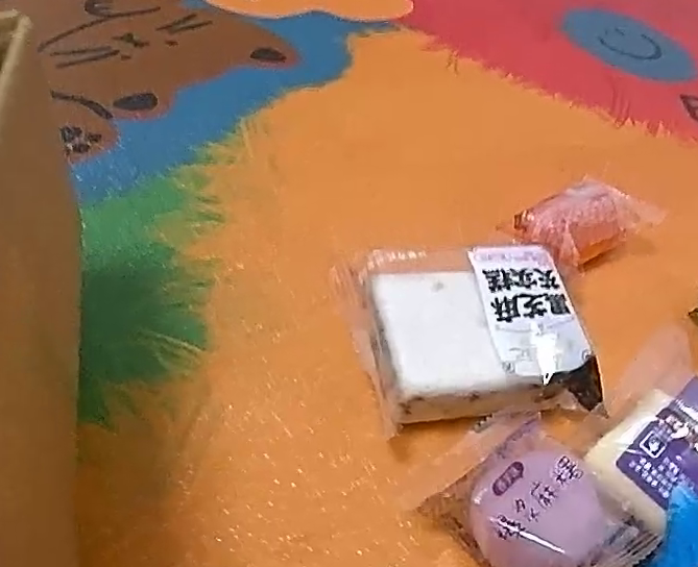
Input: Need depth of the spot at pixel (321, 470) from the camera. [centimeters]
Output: Estimated at 21.8 centimeters.
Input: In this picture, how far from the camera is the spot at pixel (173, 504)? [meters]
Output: Maybe 0.204 meters.
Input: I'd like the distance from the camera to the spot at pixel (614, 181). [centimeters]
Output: Looks like 34.4 centimeters.
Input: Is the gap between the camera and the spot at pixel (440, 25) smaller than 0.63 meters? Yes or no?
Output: Yes
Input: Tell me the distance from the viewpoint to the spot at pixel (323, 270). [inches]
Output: 10.8 inches.
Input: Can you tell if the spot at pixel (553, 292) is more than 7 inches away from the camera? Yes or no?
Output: Yes
